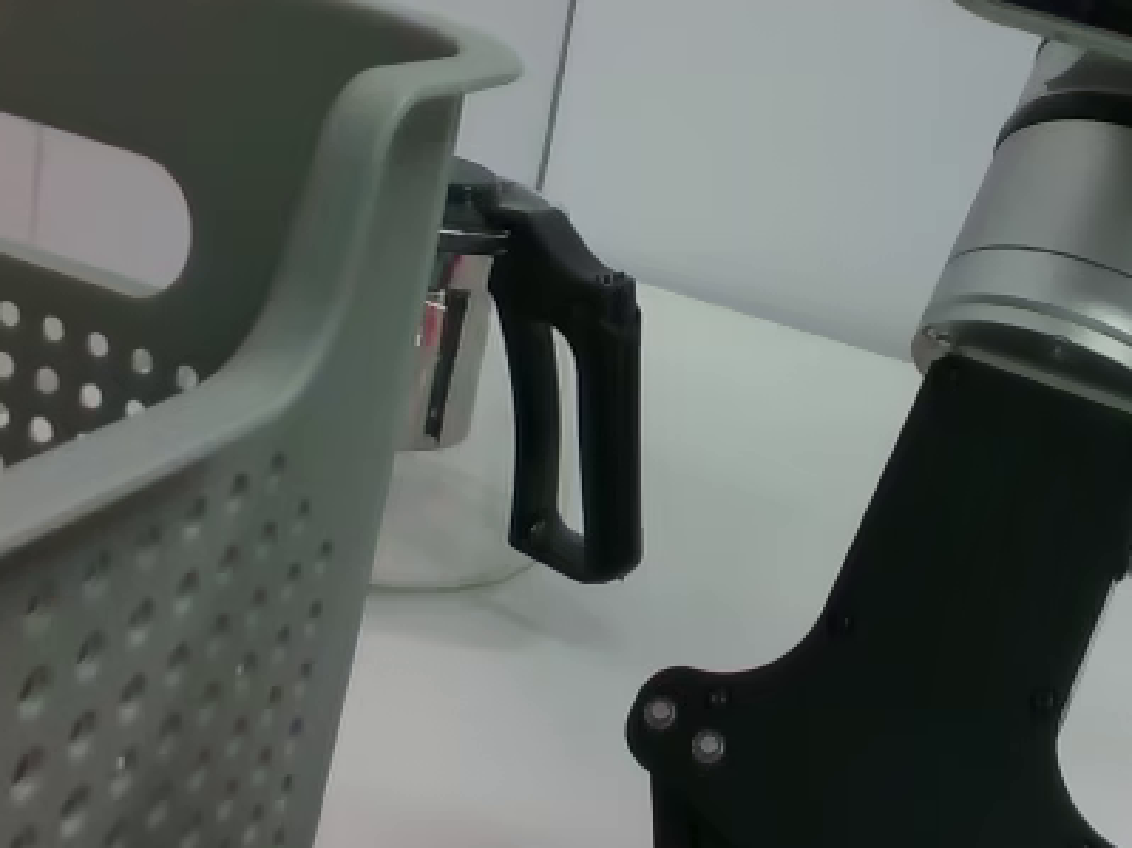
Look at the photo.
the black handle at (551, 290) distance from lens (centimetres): 48.3
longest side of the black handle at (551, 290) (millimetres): 108
